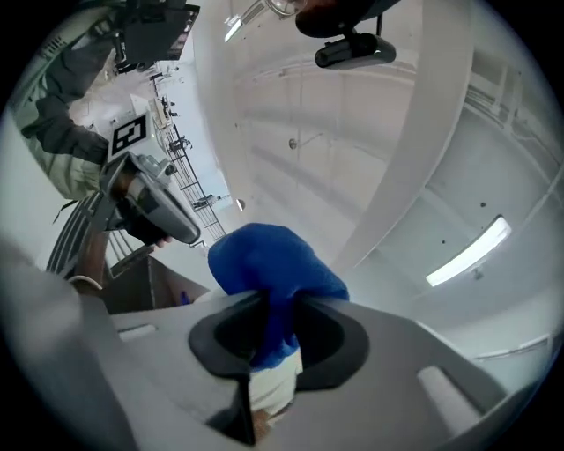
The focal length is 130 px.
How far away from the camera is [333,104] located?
59.61 inches

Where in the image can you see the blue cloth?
(274, 260)

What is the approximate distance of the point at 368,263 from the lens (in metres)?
2.627

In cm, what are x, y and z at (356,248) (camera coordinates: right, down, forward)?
(64.9, 21.2, 109.0)

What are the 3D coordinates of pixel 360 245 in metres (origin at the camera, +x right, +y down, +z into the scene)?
(0.650, 0.171, 1.022)

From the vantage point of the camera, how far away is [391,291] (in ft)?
7.251

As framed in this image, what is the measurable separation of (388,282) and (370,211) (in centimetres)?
263.6

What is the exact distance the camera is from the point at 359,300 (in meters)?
2.316

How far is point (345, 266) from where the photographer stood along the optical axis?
1.349m

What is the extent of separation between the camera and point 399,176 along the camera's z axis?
0.535 meters

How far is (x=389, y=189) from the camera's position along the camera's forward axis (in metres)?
0.620

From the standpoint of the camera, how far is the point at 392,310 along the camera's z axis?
2002 millimetres
